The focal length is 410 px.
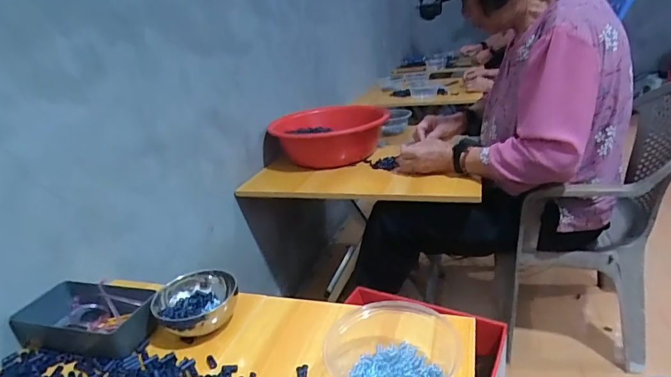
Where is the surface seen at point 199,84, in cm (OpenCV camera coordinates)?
(-31.3, -23.8, 94.1)

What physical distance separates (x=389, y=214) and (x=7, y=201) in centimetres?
70.6

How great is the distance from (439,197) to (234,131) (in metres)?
0.584

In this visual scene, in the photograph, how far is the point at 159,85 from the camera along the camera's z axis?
2.696ft

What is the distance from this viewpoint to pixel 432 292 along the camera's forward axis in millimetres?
1392

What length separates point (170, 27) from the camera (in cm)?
82.6

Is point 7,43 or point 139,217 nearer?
point 7,43

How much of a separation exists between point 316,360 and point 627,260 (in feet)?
2.683

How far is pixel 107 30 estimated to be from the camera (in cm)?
69.9

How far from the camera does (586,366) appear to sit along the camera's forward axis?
3.345 ft

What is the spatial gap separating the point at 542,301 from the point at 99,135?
1255 mm

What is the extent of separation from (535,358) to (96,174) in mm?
1081

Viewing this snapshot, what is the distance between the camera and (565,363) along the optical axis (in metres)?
1.028

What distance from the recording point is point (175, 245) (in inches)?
32.99

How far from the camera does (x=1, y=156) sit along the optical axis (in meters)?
0.521

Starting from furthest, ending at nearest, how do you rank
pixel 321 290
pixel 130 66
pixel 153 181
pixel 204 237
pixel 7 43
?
pixel 321 290
pixel 204 237
pixel 153 181
pixel 130 66
pixel 7 43

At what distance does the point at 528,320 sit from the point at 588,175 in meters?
0.585

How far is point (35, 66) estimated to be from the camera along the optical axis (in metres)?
0.573

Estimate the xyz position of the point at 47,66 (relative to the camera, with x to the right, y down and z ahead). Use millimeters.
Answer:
(-416, -177, 592)

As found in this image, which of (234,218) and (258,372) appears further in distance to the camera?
(234,218)

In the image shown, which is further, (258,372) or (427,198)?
(427,198)

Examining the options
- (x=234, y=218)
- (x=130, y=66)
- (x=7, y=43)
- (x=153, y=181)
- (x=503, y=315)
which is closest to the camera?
(x=7, y=43)

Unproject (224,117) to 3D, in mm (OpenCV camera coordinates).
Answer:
(-289, -186, 1068)
